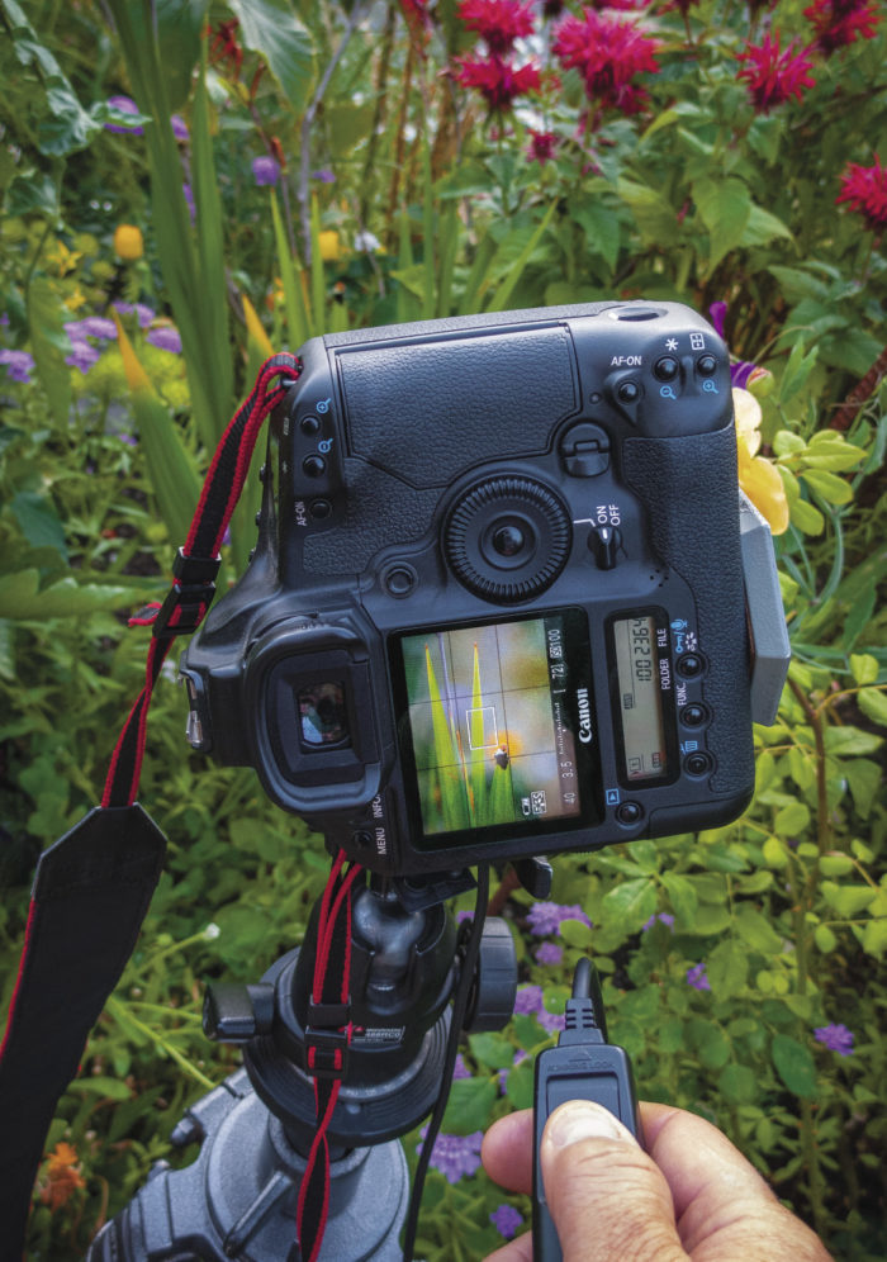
- dist the camera lcd screen at (501, 724) to the canon dslr camera at (501, 591): 3.9 centimetres
- viewer distance to the canon dslr camera at (501, 591): 39.4 centimetres
- the camera lcd screen at (501, 724) camera range: 40.3 centimetres
- point (632, 487) z distance from camera: 40.5 centimetres
